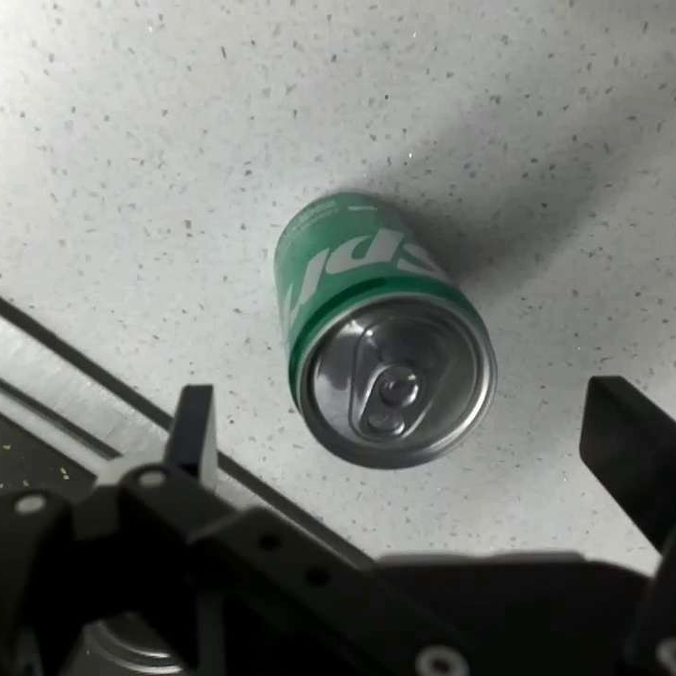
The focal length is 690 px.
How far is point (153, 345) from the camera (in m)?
0.292
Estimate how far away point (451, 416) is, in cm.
19.8
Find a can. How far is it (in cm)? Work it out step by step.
Position in the image: (391, 367)
Edge pixels: (292, 394), (446, 274)
Span in pixels = sqrt((446 - 292)^2 + (394 - 274)^2) = 195 px
Physical span ≈ 5.4 cm
Depth = focal length * physical span / span in pixels = 690 * 5.4 / 195 = 19.1 cm
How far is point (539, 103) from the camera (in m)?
0.258
